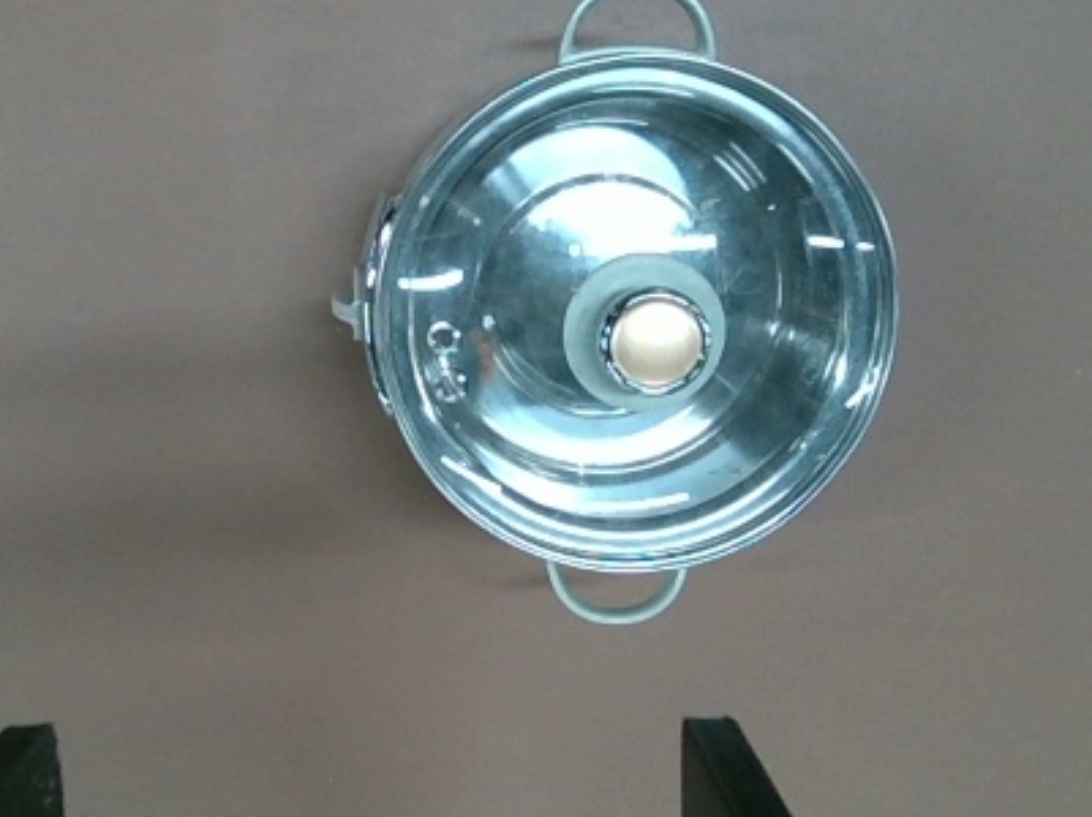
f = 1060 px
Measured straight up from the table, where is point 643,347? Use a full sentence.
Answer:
Point 643,347 is 0.189 meters above the table.
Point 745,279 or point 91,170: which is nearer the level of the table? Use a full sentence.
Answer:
Of point 745,279 and point 91,170, point 91,170 is lower.
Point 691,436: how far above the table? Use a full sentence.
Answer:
Relative to the table, the height of point 691,436 is 0.068 meters.
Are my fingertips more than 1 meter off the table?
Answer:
no
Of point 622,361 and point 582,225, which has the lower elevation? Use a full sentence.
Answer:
The one that's lower is point 582,225.
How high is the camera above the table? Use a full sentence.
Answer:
The lens's height over the table is 0.614 meters.
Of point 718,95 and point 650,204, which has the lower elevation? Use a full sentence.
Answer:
The one that's lower is point 650,204.
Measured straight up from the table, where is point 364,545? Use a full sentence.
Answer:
Point 364,545 is 0.000 meters above the table.
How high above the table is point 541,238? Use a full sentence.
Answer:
Point 541,238 is 0.040 meters above the table.
